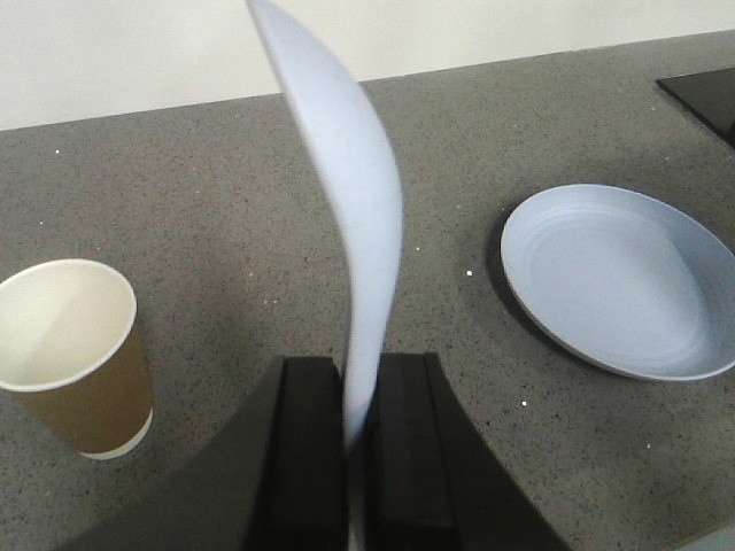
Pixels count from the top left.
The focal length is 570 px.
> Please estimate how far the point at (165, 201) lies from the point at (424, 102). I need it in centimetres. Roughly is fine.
Around 35 centimetres.
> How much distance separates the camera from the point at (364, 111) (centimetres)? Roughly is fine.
Roughly 10 centimetres from the viewpoint.
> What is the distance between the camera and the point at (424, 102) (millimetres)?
I'd estimate 727 millimetres.
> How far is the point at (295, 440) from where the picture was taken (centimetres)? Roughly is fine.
Its depth is about 9 centimetres.
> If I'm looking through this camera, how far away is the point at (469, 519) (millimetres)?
It's roughly 73 millimetres from the lens.
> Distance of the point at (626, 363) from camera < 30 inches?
yes
